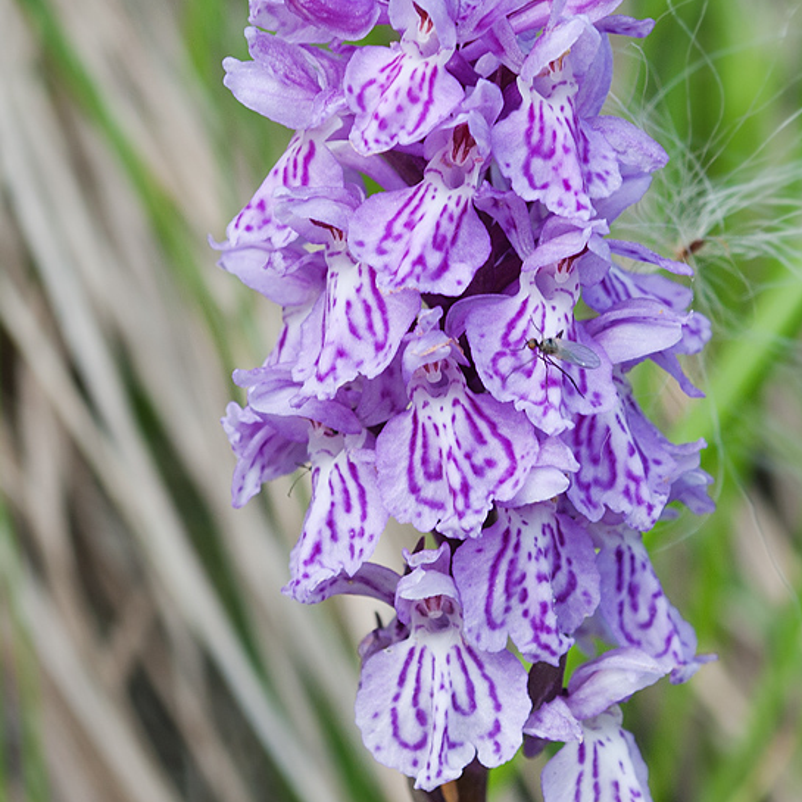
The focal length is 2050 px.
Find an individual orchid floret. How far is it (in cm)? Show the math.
Position in the image: (437, 687)
Edge pixels: (417, 555), (452, 779)
Span in the image = sqrt((452 - 417)^2 + (779 - 555)^2) = 227 px
True span: about 1.6 cm
Depth = focal length * true span / span in the image = 2050 * 1.6 / 227 = 14.4 cm
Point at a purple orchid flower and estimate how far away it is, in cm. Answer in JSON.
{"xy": [468, 342], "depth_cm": 14.1}
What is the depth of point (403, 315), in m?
0.139
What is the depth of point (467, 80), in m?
0.144
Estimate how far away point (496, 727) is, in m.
0.140
